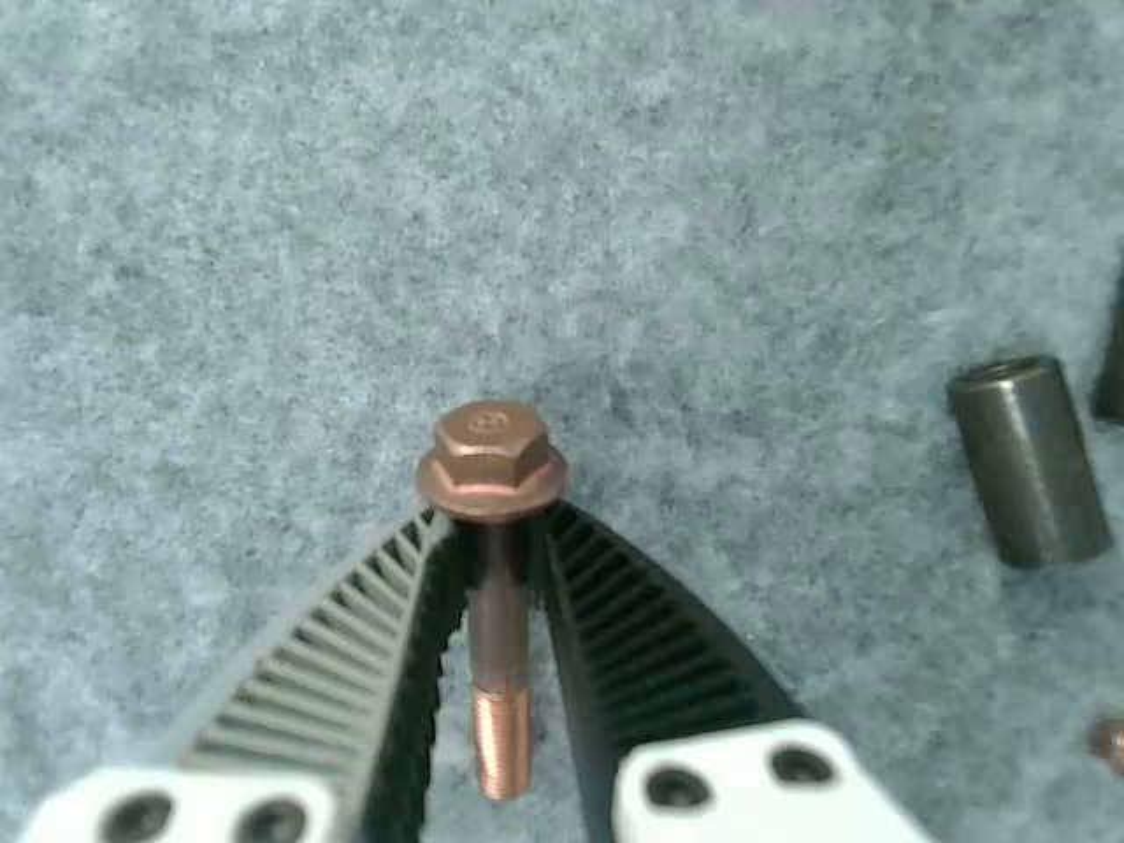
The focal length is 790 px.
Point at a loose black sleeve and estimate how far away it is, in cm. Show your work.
Position in the image: (1030, 461)
Edge pixels: (998, 360), (1059, 562)
Size in the image = sqrt((1059 - 998)**2 + (562 - 360)**2) = 211 px
Physical size ~ 3.6 cm
Distance = focal length * physical size / size in the image = 790 * 3.6 / 211 = 13.5 cm
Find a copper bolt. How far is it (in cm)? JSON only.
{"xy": [496, 466], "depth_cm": 11.2}
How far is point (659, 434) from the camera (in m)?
0.151
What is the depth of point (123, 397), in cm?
14.9
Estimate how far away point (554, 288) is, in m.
0.149
